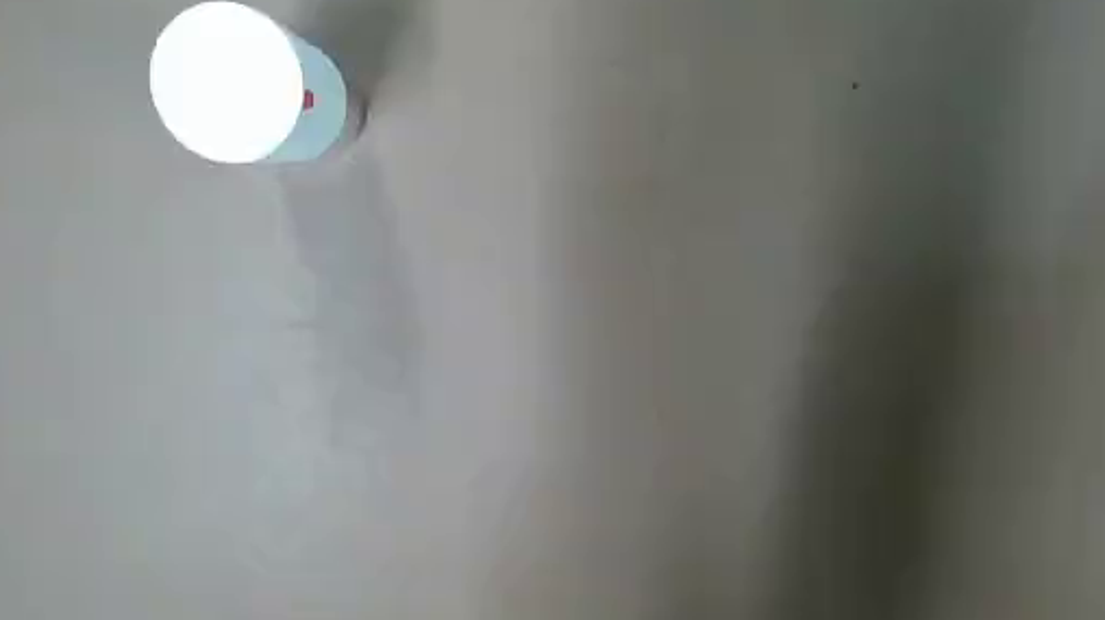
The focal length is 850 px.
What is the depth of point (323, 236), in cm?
51.5
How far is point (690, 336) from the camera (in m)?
0.538
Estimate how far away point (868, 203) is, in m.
0.518
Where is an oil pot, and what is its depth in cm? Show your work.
Location: (242, 79)
Opposite edges: (207, 159), (289, 31)
Span in the image = sqrt((289 - 207)^2 + (159 - 31)^2) = 152 px
Actual span: about 5.9 cm
Distance from the camera = focal length * actual span / span in the image = 850 * 5.9 / 152 = 33.0 cm
